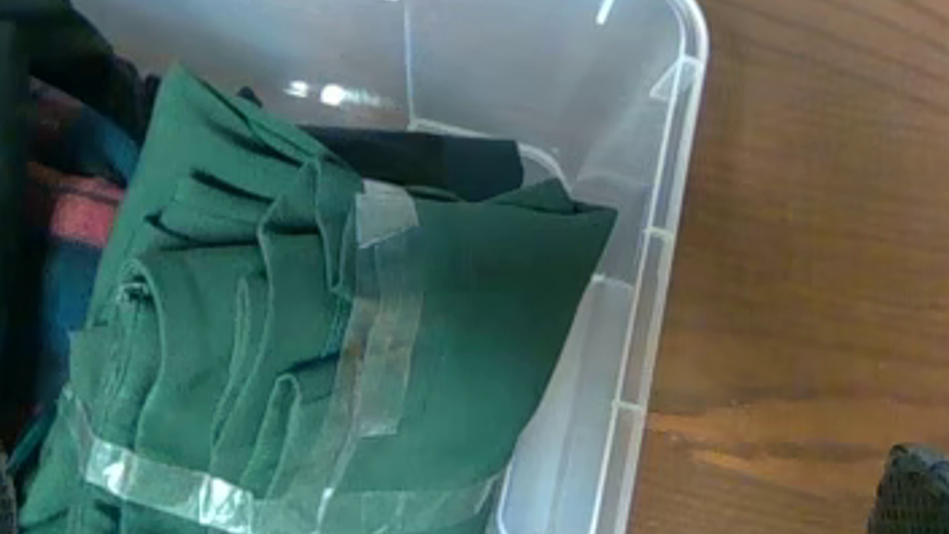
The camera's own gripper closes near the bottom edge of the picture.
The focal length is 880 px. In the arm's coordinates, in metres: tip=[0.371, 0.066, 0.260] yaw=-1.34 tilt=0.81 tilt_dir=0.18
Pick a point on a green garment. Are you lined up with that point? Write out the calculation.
Green garment: pixel (206, 354)
Where the gripper would land if lowered vertically: (413, 527)
Offset right in the image ≈ -0.050 m
Offset up in the image ≈ 0.036 m
Image right, in the arm's axes = (cos(yaw), sin(yaw)) = (cos(-1.34), sin(-1.34)) = (0.229, -0.973)
Image up, in the arm's axes = (-sin(yaw), cos(yaw)) = (0.973, 0.229)
Move = offset right × image right + offset up × image up = -0.050 × (0.229, -0.973) + 0.036 × (0.973, 0.229) = (0.024, 0.057) m
Goal = tip + move = (0.371, 0.066) + (0.024, 0.057) = (0.395, 0.123) m
Length of the move = √(0.024² + 0.057²) = 0.062 m
Lined up (within 0.02 m)? 0.062 ≥ 0.02, so no
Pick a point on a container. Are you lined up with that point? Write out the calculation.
Container: pixel (403, 17)
Where the gripper would land if lowered vertically: (413, 527)
Offset right in the image ≈ -0.007 m
Offset up in the image ≈ 0.179 m
Image right, in the arm's axes = (cos(yaw), sin(yaw)) = (cos(-1.34), sin(-1.34)) = (0.229, -0.973)
Image up, in the arm's axes = (-sin(yaw), cos(yaw)) = (0.973, 0.229)
Move = offset right × image right + offset up × image up = -0.007 × (0.229, -0.973) + 0.179 × (0.973, 0.229) = (0.173, 0.048) m
Goal = tip + move = (0.371, 0.066) + (0.173, 0.048) = (0.544, 0.114) m
Length of the move = √(0.173² + 0.048²) = 0.180 m
Lined up (within 0.02 m)? 0.180 ≥ 0.02, so no
